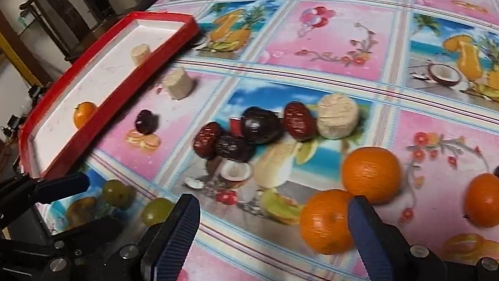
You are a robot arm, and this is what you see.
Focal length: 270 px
In the real world, how wide is the beige chunk seen at (338, 111)? ~29mm
Compute the depth of the white chunk seen at (177, 82) in camera coordinates. ~242mm
How far away from the viewer does the orange seen at (371, 172) sit? ~139mm
hey which is further back, the beige chunk seen at (338, 111) or the red-rimmed tray seen at (105, 76) the red-rimmed tray
